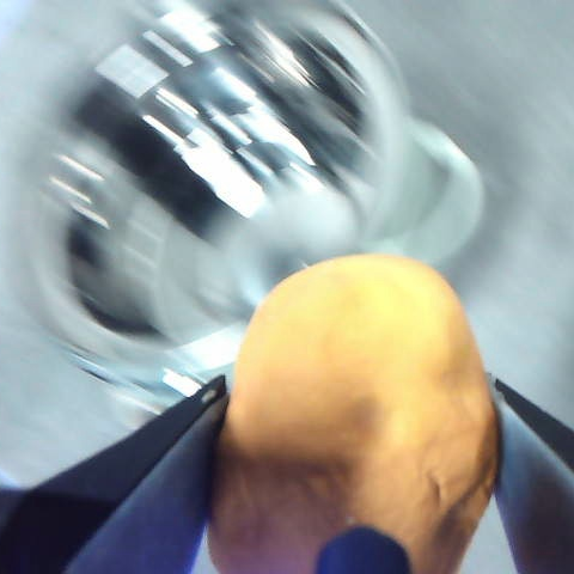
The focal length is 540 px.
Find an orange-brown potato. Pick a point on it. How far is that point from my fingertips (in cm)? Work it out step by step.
Where the fingertips would meet: at (354, 389), depth ≈ 13.4 cm
Orange-brown potato: at (360, 415), depth ≈ 9.3 cm
Ahead = object depth - fingertip depth = 9.3 - 13.4 = -4.1 cm
Right of the fingertips ≈ 0.1 cm
Down from the fingertips ≈ -0.3 cm
Distance = √(ahead² + right² + down²) = √((-4.1)² + 0.1² + (-0.3)²) = 4.1 cm
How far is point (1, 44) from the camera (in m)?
0.667
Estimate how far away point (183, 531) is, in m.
0.100
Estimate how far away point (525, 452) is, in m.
0.101
